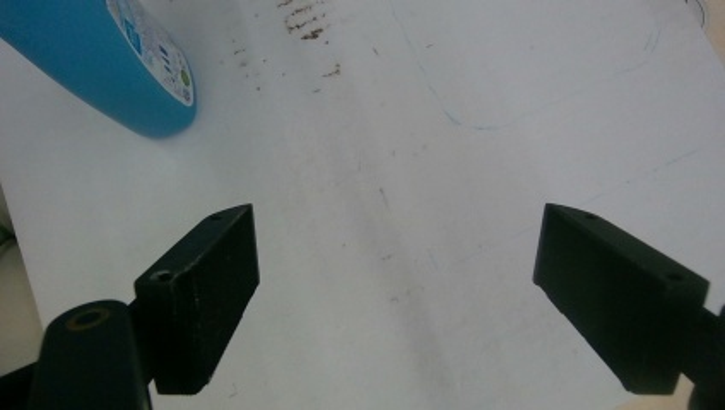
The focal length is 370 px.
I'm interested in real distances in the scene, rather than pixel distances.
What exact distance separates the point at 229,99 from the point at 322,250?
12.5 centimetres

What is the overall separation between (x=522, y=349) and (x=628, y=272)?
0.640 ft

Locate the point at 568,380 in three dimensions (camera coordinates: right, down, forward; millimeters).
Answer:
(132, 112, 236)

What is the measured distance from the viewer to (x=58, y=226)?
250 mm

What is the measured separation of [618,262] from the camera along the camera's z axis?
0.071 metres

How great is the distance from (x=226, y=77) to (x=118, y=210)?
118 mm

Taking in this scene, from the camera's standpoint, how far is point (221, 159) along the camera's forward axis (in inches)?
10.05

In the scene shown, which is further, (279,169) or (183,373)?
(279,169)

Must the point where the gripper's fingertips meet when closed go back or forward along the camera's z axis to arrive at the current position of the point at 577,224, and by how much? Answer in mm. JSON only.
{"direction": "back", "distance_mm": 30}

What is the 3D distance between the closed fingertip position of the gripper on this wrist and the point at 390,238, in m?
0.137

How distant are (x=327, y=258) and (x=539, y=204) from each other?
0.148 metres

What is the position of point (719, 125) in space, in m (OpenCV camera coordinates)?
(0.250, -0.055, 0.259)

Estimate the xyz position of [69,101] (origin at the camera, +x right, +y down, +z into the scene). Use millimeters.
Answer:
(-208, -73, 262)

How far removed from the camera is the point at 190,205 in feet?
0.823

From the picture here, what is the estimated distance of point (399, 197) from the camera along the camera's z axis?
0.252 meters

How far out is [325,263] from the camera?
0.246m

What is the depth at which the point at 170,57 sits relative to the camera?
22.8 cm

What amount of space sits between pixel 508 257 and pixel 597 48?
16.6 cm

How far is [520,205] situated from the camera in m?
0.251

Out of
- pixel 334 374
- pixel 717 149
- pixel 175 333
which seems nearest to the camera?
pixel 175 333

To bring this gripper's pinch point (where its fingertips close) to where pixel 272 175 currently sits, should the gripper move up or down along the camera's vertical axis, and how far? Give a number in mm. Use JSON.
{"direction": "up", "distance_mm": 27}

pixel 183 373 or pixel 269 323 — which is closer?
pixel 183 373

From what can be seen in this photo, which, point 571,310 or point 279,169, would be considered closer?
point 571,310

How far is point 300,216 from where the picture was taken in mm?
250

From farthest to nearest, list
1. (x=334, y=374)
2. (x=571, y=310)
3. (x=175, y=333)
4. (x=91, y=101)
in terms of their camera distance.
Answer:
(x=334, y=374), (x=91, y=101), (x=571, y=310), (x=175, y=333)

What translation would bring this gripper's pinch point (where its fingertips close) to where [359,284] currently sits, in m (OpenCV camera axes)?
(-0.010, 0.046, 0.131)

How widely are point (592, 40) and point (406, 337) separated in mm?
250
